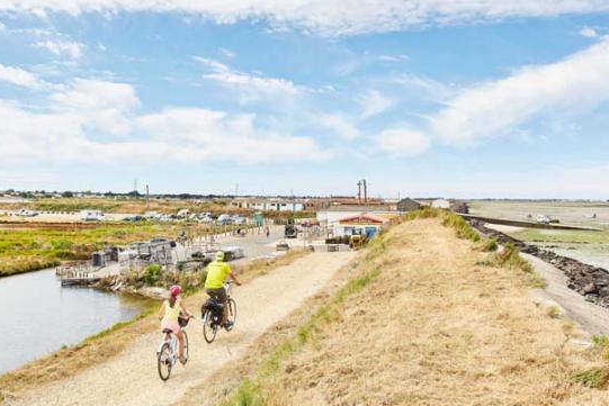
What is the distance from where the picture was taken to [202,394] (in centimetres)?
1091

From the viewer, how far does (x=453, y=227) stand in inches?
1239

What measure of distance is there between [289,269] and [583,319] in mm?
20358

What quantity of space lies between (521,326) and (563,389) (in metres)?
2.74

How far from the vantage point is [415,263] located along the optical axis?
59.8 feet

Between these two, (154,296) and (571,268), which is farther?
(154,296)

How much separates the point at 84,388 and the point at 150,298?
2540 cm

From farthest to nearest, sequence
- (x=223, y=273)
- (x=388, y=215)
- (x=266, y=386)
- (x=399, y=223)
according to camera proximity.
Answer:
(x=388, y=215) > (x=399, y=223) > (x=223, y=273) > (x=266, y=386)

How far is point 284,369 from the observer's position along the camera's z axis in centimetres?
898

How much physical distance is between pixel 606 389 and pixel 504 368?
4.22 ft

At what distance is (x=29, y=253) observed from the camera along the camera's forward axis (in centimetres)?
5832

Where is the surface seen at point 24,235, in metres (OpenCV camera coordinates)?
(-39.78, 4.66, 74.00)

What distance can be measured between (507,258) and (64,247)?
2269 inches

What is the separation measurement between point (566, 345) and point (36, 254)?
60.0 metres

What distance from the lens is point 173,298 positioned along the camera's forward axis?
11.9 meters

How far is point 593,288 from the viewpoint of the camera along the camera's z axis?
68.4 feet

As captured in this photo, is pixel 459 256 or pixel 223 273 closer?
pixel 223 273

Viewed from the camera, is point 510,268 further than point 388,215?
No

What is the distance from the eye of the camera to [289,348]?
11.2 meters

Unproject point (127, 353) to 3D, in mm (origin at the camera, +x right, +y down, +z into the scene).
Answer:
(-5121, 4376, 15156)

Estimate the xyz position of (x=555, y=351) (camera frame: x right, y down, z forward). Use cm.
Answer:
(388, 231, 831)

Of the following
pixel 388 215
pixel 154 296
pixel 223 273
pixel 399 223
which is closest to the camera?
pixel 223 273

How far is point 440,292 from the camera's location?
43.2 feet
